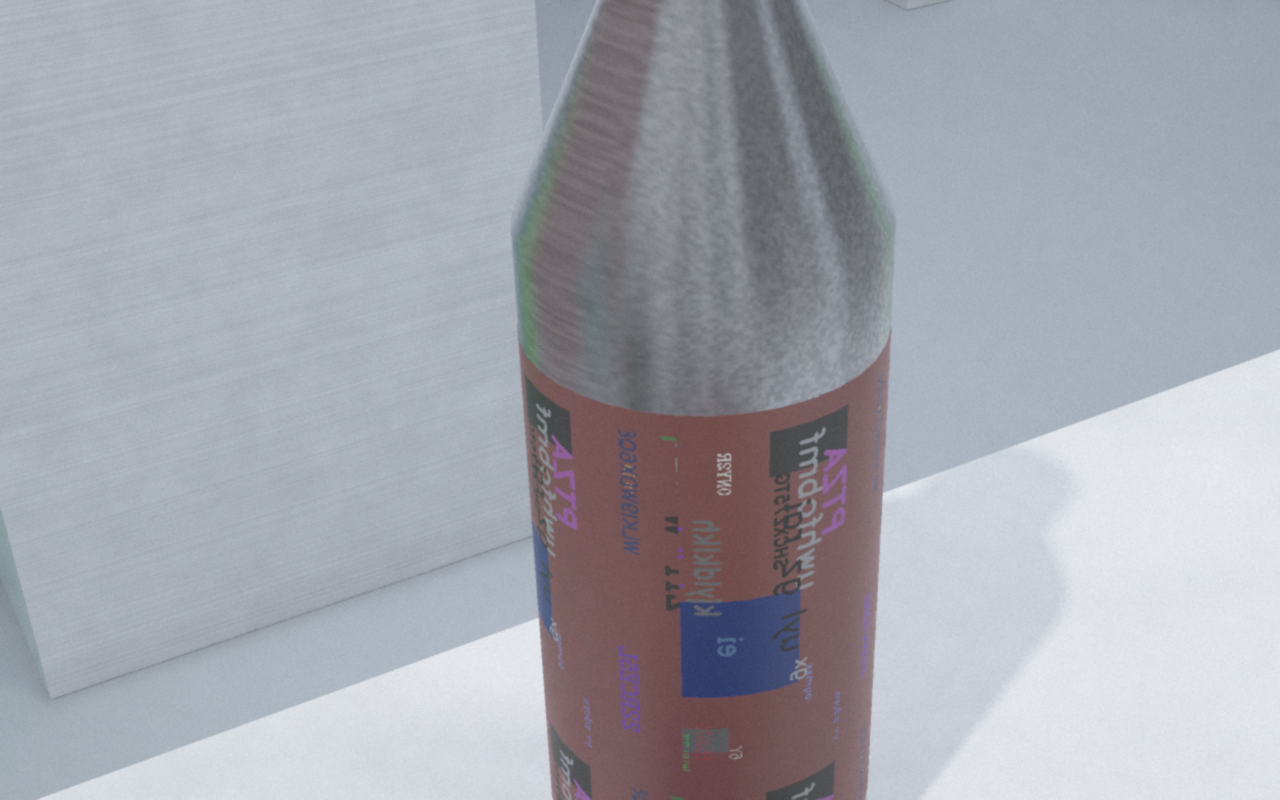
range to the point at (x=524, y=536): 1.64 m
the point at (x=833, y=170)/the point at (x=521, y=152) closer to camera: the point at (x=833, y=170)
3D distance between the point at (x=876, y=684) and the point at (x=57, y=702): 1.24 m
